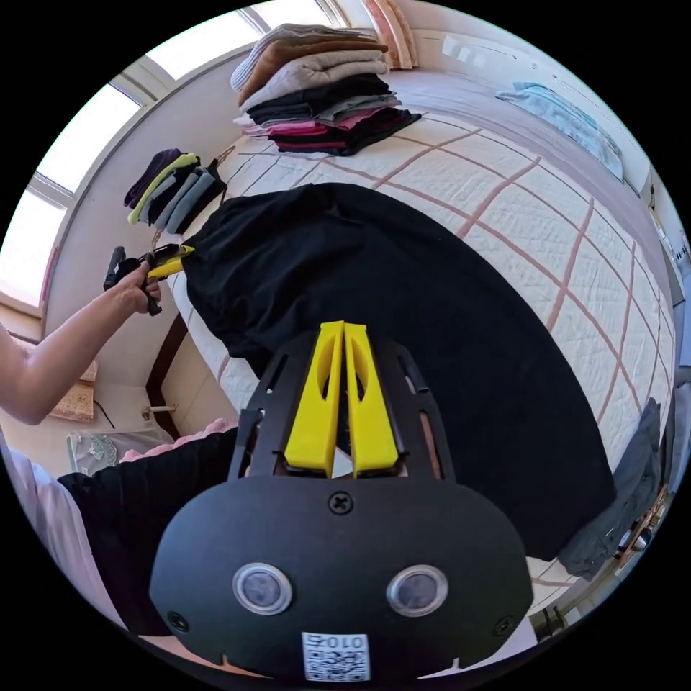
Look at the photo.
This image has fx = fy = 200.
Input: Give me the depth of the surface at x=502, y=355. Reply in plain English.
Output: Depth: 22.4 cm.
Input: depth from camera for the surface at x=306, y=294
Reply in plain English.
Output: About 30.2 cm.
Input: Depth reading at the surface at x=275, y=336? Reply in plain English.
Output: Close to 30.3 cm.
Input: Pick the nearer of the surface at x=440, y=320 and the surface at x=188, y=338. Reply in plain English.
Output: The surface at x=440, y=320.
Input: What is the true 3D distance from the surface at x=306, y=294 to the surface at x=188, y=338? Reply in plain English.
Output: Approximately 161.8 cm.
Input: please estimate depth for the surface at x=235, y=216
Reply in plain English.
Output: The camera is 37.9 cm from the surface at x=235, y=216.
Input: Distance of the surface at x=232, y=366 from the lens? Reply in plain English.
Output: 34.2 cm or so.
